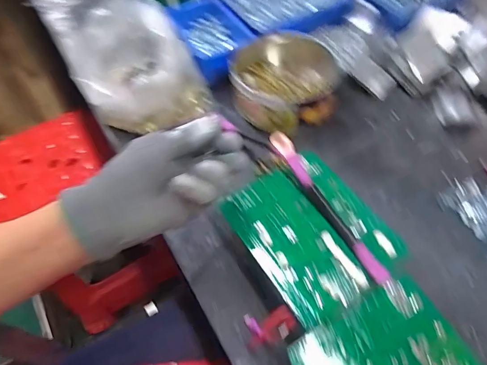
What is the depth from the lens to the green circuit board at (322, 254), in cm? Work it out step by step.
Edge pixels: (262, 175), (353, 302)
Actual size across the view ≈ 15.3 cm
Apparent size = sqrt((353 - 262)^2 + (302 - 175)^2) = 156 px
Focal length ≈ 350 px
Distance = focal length * actual size / apparent size = 350 * 15.3 / 156 = 34.3 cm
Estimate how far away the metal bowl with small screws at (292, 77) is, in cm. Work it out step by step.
Edge pixels: (228, 73), (342, 73)
Actual size across the view ≈ 16.9 cm
Apparent size = 342 - 228 = 114 px
Distance = focal length * actual size / apparent size = 350 * 16.9 / 114 = 51.9 cm
